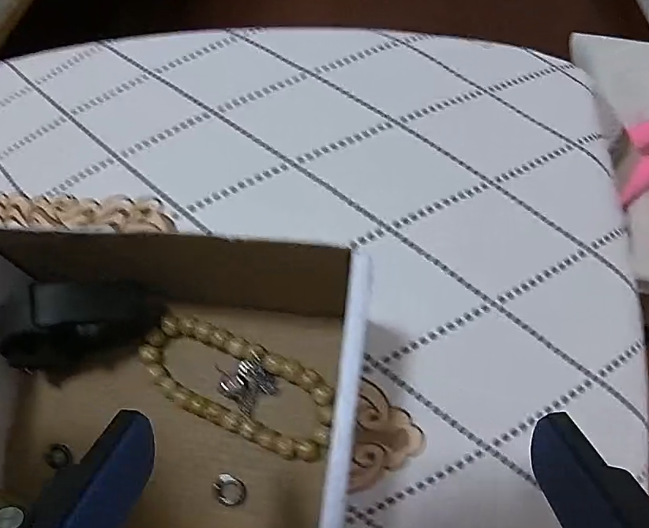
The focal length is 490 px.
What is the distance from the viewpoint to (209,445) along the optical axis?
0.199 m

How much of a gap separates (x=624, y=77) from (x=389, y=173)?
0.563 meters

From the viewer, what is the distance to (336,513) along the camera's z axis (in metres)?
0.125

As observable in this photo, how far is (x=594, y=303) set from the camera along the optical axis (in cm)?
21.5

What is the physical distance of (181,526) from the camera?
186 mm

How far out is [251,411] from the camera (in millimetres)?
204

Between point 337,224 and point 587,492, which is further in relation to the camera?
point 337,224

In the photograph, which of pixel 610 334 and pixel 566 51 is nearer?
pixel 610 334

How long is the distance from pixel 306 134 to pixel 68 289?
0.488 feet

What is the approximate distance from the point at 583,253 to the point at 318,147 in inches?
5.94

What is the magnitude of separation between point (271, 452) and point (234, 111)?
0.187 meters

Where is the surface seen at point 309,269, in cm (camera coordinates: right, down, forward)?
(-0.5, 0.2, 17.3)

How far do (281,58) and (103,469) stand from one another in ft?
0.871

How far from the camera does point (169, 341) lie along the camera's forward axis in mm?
217

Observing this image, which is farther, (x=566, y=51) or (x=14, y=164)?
(x=566, y=51)

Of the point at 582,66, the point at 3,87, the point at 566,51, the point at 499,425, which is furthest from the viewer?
the point at 566,51

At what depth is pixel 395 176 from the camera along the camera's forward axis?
0.814 feet

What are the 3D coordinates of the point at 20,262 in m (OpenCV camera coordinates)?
(-0.146, -0.002, 0.201)

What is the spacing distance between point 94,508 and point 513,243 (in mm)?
215

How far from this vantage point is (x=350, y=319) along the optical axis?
14.7cm

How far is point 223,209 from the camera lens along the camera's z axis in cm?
24.6

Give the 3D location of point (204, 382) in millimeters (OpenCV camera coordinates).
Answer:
(-54, 52, 209)

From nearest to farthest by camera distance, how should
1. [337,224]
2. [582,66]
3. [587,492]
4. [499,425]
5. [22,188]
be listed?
[587,492] → [499,425] → [337,224] → [22,188] → [582,66]
